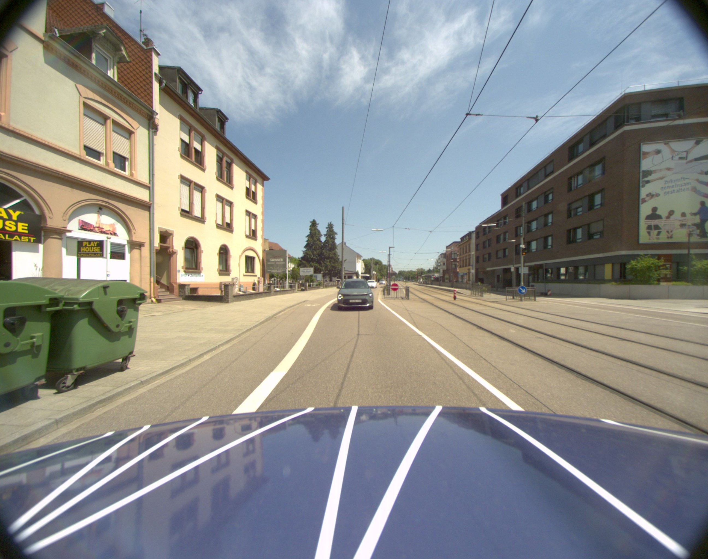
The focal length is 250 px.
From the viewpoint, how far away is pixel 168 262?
1365cm

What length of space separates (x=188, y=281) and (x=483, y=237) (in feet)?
187

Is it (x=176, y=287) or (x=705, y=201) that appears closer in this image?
(x=176, y=287)

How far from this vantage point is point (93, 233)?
996 cm

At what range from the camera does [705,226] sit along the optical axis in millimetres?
19939

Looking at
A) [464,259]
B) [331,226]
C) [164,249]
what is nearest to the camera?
[164,249]

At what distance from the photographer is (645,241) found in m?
20.9

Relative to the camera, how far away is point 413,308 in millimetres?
13885

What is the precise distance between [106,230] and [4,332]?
10.6m

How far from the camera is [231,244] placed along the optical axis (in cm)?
1889

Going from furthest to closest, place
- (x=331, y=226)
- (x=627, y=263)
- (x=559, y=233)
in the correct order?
(x=331, y=226)
(x=559, y=233)
(x=627, y=263)

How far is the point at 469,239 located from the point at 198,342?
70.0m

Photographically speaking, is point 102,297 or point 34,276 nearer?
point 102,297

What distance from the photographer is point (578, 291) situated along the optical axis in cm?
2470

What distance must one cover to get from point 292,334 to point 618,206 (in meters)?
29.6

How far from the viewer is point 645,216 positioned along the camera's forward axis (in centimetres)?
2086

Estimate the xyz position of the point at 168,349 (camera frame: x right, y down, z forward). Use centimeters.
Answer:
(-431, 154, 572)

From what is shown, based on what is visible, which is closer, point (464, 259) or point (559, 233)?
point (559, 233)

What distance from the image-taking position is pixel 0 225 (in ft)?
24.2

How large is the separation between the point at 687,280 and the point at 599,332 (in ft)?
67.9

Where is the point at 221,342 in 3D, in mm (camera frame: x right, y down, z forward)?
(-3444, 1561, 6396)

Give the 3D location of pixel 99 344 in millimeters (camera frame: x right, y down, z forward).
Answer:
(-3590, 873, 3481)

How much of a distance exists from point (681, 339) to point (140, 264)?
65.4ft
